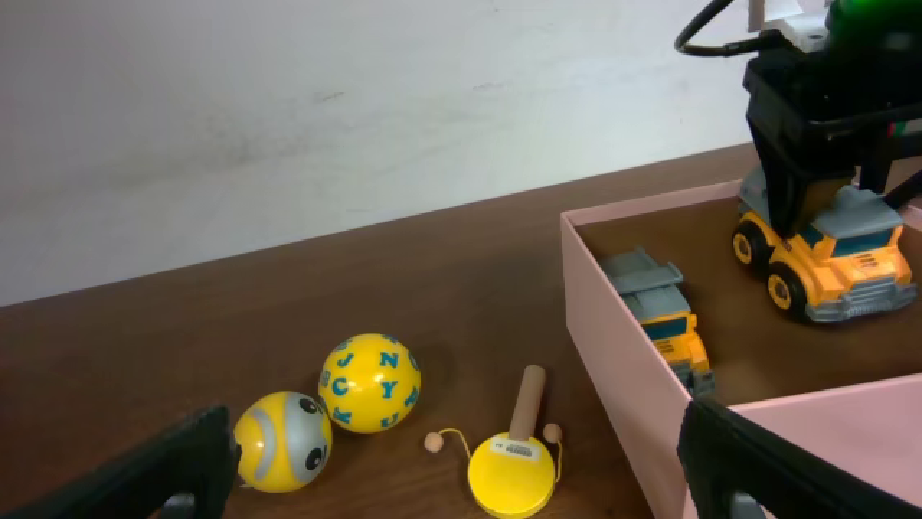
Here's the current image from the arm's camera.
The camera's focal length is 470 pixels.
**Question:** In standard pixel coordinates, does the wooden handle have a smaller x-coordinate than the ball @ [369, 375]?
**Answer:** no

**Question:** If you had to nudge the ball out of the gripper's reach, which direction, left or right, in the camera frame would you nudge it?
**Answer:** left

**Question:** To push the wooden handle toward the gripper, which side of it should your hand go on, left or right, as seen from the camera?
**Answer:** right

